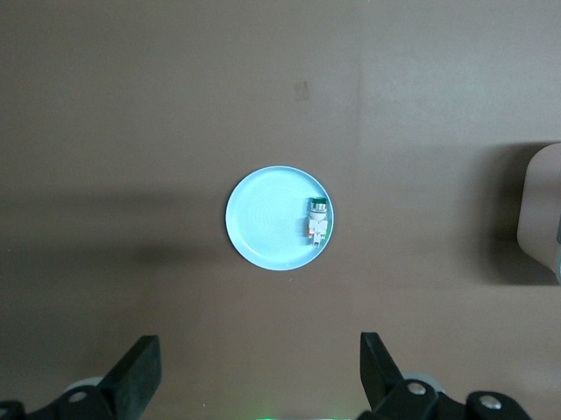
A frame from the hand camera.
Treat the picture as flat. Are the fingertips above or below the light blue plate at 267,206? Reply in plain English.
In the picture, the fingertips are below the light blue plate at 267,206.
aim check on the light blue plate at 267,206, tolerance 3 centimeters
No.
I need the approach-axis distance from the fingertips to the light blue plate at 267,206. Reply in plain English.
The fingertips would draw even with the light blue plate at 267,206 after a forward move of 0.433 meters.
